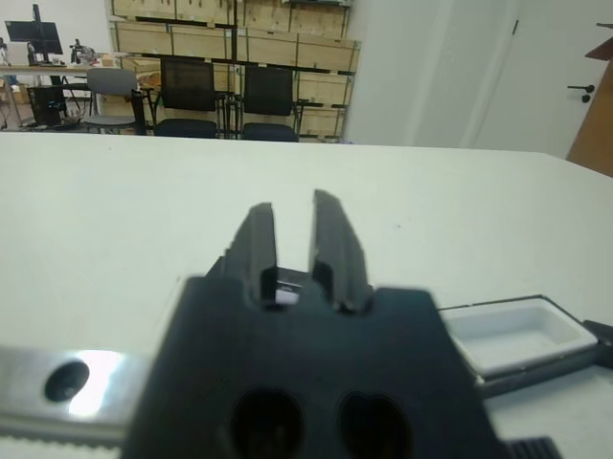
- If I'm looking through this camera, how far away is the point at (235, 101)?
- 2.22 meters
- If I'm looking through this camera, how far away is the point at (394, 31)?
- 2.02 meters
- If I'm looking through this camera, how far away is the point at (300, 262)?
- 0.23 meters
- If I'm looking through this camera, how far away is the point at (374, 231)?
- 0.29 meters
- If I'm looking through this camera, how far away is the point at (322, 86)?
- 2.27 meters
- If I'm looking through this camera, how far away is the point at (451, 104)?
- 2.04 meters
